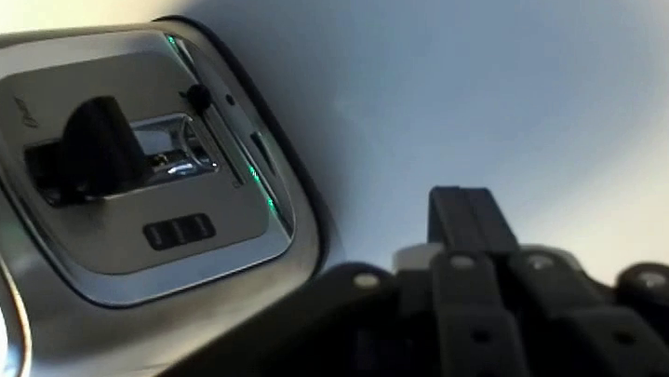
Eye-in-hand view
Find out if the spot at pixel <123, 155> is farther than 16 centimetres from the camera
yes
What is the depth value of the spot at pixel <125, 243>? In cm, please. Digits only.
27.9
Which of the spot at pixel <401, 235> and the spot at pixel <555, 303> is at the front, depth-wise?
spot at pixel <555, 303>
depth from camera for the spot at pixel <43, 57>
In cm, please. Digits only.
30.0
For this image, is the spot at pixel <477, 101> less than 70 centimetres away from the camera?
yes
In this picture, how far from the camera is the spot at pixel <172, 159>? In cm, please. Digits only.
31.4
